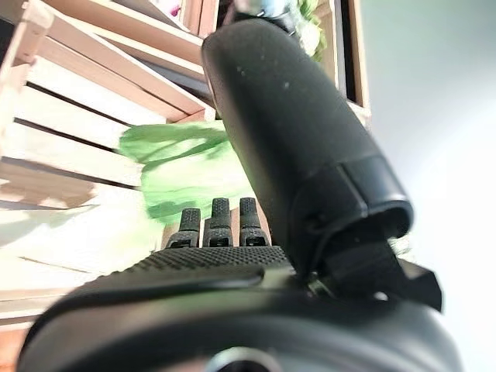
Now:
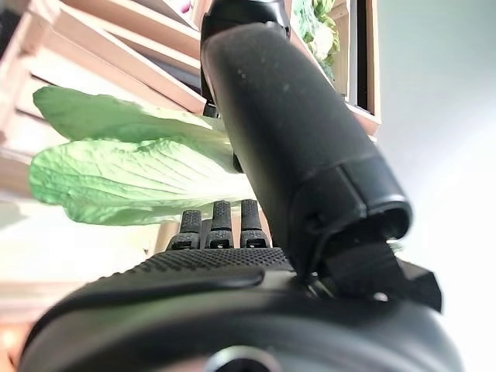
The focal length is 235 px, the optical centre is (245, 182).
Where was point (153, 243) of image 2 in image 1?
[156, 244]
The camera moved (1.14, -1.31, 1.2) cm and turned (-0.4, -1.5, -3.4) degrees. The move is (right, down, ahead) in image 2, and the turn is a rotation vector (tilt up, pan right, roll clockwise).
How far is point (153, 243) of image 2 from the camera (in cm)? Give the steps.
Same point in image 1: (156, 244)
Lens distortion: small
Corrected for the turn = (156, 244) rotated by (0.4, 1.5, 3.4) degrees = (160, 237)
Disparity in x = 160 - 153 = 7 px, too small to triangulate
Depth ≈ 52.6 cm
